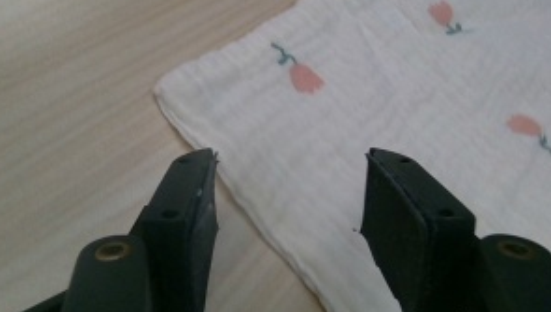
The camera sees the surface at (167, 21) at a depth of 6.6 inches.
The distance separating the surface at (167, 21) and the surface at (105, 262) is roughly 5.1 inches.
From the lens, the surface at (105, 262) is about 2.5 inches away.
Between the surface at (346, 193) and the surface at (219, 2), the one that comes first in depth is the surface at (346, 193).
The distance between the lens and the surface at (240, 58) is 6.7 inches.
